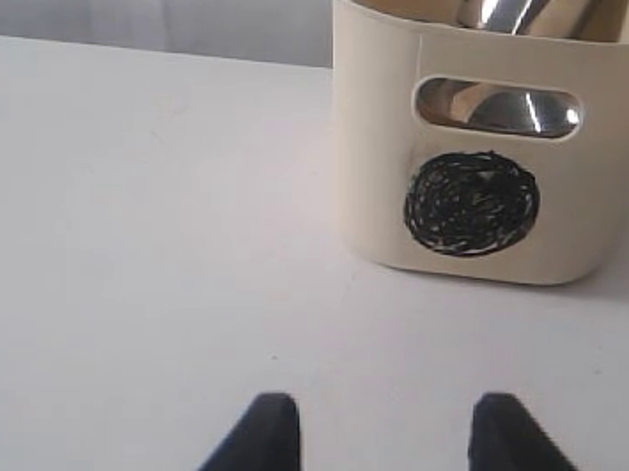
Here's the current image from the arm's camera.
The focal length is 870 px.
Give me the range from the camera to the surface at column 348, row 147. 445 millimetres from the camera.
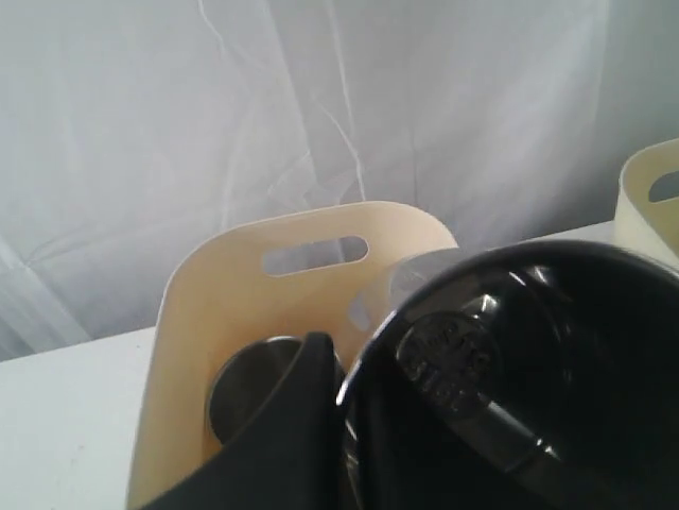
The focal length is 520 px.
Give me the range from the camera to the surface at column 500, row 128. 476 millimetres from the camera.
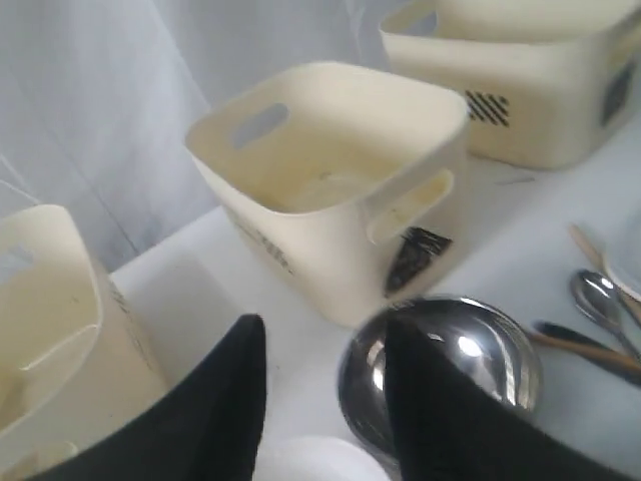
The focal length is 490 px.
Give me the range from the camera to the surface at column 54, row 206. 421 millimetres from the camera.
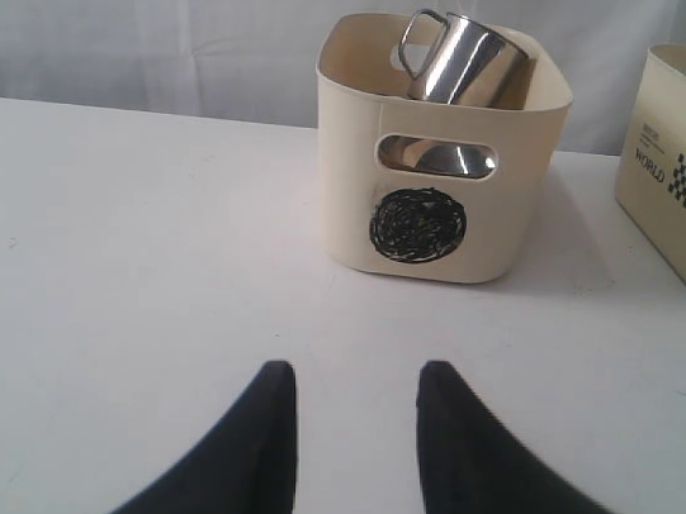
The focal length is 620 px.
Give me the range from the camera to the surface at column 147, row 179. 584 millimetres from the camera.
